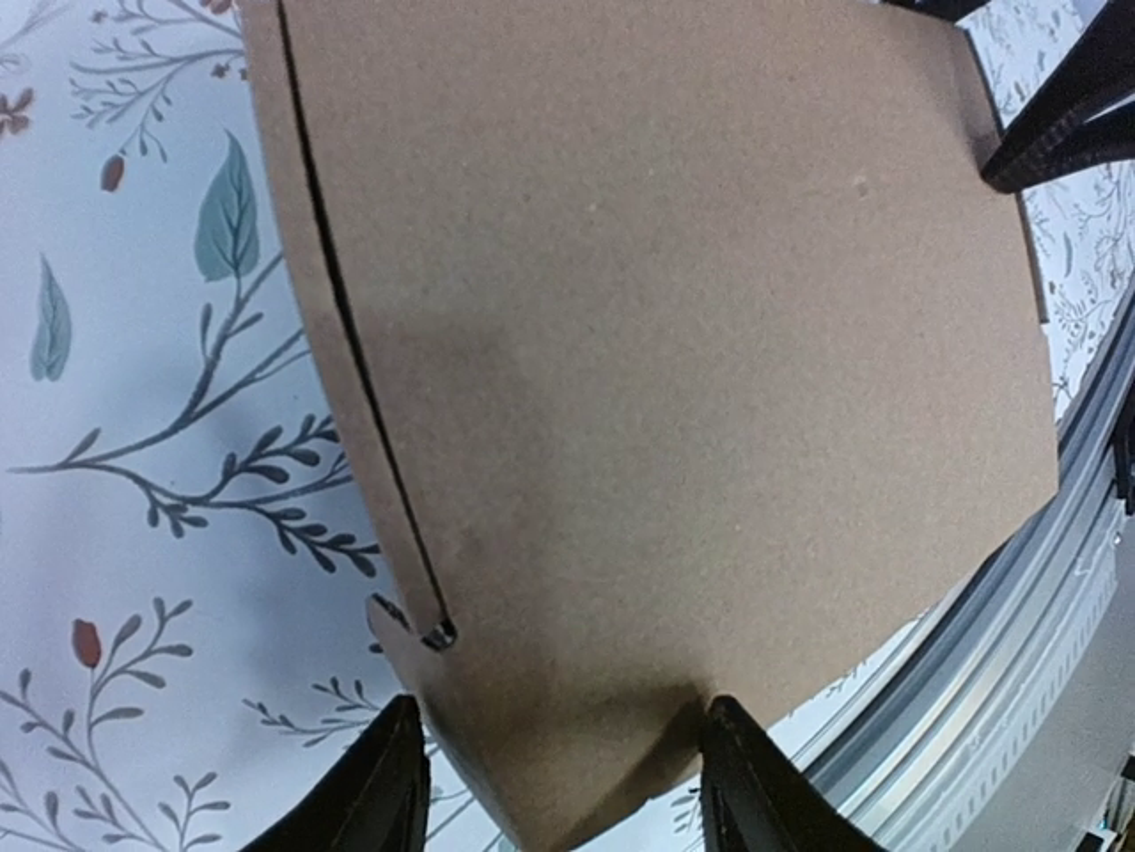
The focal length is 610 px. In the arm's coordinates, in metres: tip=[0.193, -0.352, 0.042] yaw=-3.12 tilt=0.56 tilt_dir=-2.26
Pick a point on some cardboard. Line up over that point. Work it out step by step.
Cardboard: pixel (692, 403)
Going straight down, the gripper lands at: (564, 729)
Gap right in the picture ≈ 0.016 m
Gap up in the picture ≈ 0.055 m
Picture right, in the arm's axes = (cos(yaw), sin(yaw)) = (cos(-3.12), sin(-3.12)) = (-1.000, -0.022)
Picture up, in the arm's axes = (-sin(yaw), cos(yaw)) = (0.022, -1.000)
Move = gap right · picture right + gap up · picture up = 0.016 · (-1.000, -0.022) + 0.055 · (0.022, -1.000) = (-0.015, -0.055) m
Goal = tip + move = (0.193, -0.352) + (-0.015, -0.055) = (0.178, -0.407) m
Distance to move = √((-0.015)² + (-0.055)²) = 0.057 m
Lined up before the move (within 0.02 m)? 0.057 ≥ 0.02, so no
